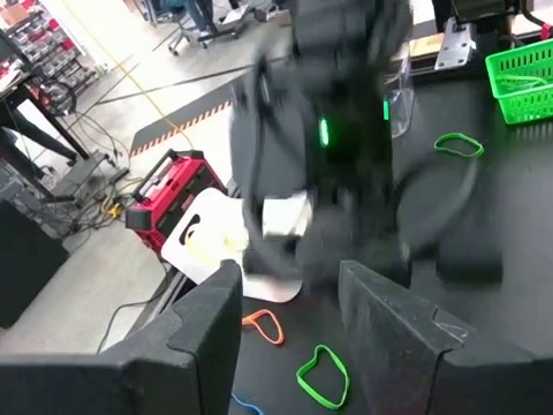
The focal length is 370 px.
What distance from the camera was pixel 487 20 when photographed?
0.584 m

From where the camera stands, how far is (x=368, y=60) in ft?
0.757

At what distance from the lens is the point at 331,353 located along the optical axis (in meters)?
0.402

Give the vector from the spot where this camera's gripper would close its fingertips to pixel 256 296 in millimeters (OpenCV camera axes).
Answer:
(-32, 99, 386)

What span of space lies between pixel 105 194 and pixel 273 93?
3063 millimetres

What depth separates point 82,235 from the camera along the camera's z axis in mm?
2655

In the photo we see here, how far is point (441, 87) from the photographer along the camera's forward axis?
2.138 ft

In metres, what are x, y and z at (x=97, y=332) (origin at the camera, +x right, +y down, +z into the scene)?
(-0.927, 0.646, 1.867)

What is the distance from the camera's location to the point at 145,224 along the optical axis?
173.7 cm

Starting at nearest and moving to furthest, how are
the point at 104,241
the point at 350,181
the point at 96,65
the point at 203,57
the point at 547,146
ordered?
the point at 350,181 → the point at 547,146 → the point at 104,241 → the point at 203,57 → the point at 96,65

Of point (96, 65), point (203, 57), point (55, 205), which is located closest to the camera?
point (55, 205)

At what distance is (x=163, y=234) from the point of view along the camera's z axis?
1.797 metres

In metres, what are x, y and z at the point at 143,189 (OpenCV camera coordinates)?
(-0.661, -0.088, 1.818)

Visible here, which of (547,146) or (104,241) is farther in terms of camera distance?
(104,241)

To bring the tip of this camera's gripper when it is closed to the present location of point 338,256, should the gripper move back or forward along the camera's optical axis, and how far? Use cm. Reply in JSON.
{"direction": "forward", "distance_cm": 12.2}

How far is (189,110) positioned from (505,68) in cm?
316.3

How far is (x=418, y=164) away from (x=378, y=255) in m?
0.359

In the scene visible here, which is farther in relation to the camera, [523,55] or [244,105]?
[523,55]

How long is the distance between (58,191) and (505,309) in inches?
138.69

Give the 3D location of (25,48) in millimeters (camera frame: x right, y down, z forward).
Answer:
(-3519, -2226, 5032)

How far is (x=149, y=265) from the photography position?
207.6 centimetres

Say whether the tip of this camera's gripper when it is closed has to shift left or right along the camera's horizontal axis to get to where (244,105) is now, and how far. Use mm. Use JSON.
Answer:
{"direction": "left", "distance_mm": 23}

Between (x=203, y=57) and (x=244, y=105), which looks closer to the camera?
(x=244, y=105)

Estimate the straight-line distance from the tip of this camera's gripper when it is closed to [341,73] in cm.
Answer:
16.1

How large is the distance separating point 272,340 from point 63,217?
9.772 ft

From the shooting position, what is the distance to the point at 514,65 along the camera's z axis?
555 mm

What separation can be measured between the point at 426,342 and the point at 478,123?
57.7 cm
